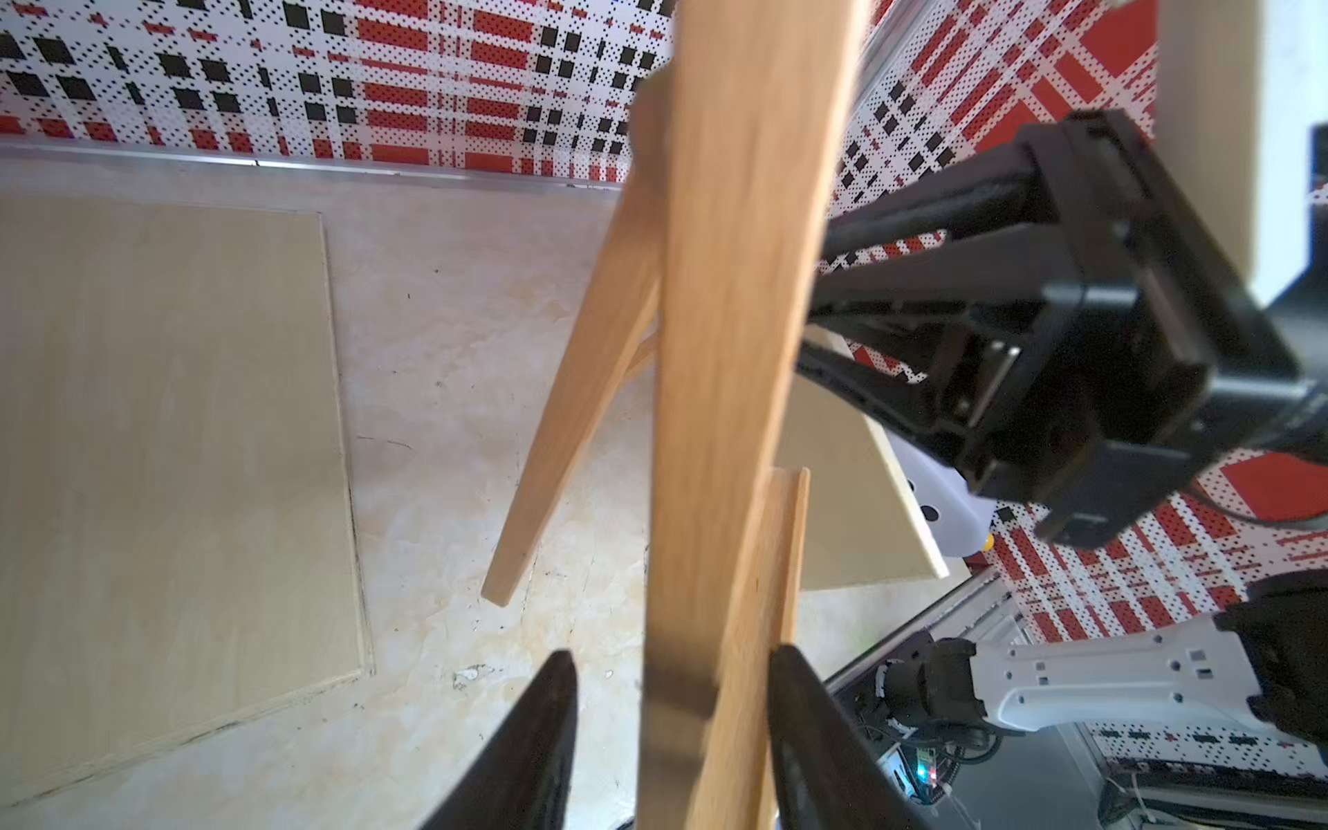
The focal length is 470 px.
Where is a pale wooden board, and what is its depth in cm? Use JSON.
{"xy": [182, 606], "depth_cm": 34.6}
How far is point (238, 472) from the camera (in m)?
0.395
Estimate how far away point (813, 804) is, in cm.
6.8
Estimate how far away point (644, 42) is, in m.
0.626
